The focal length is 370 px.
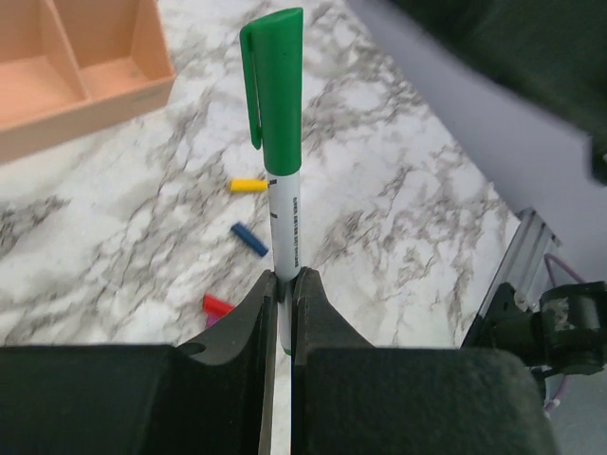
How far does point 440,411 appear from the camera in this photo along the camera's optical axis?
3.1 cm

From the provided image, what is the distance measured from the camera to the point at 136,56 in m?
0.363

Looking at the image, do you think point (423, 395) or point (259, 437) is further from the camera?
point (259, 437)

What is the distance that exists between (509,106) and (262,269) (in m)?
0.506

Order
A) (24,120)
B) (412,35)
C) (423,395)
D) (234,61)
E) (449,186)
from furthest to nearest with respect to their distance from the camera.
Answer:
(412,35), (449,186), (234,61), (24,120), (423,395)

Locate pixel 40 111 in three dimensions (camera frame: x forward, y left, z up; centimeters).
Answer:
(28.4, 20.6, 9.3)

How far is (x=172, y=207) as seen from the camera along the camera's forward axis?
33.6 cm

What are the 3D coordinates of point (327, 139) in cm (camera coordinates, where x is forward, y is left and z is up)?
(47.5, -2.6, 11.8)

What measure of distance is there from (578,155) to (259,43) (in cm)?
67.1

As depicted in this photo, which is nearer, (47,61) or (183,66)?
(47,61)

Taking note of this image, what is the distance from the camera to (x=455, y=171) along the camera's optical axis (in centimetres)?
60.4

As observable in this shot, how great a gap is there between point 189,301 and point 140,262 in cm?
5.1

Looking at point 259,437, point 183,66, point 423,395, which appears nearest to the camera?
point 423,395

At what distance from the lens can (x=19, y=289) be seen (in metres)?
0.256

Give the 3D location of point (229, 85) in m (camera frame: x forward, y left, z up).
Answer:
(0.426, 0.089, 0.169)

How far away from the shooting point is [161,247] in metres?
0.318

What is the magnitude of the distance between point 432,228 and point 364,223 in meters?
0.123

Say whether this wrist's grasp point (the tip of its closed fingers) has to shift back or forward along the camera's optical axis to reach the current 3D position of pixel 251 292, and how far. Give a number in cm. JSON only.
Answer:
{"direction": "back", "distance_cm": 3.4}

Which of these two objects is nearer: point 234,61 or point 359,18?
point 234,61

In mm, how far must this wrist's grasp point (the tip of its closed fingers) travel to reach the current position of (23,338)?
215

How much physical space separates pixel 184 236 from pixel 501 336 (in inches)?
15.71

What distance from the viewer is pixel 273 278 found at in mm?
131

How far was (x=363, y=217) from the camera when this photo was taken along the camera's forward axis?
0.455 m

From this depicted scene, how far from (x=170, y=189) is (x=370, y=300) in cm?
23.8

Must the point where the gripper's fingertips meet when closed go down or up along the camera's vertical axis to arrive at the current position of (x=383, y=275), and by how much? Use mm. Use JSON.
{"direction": "down", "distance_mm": 32}

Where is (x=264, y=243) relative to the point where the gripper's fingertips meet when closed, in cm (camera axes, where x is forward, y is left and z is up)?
(22.2, 3.5, 0.8)

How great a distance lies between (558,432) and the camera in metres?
0.482
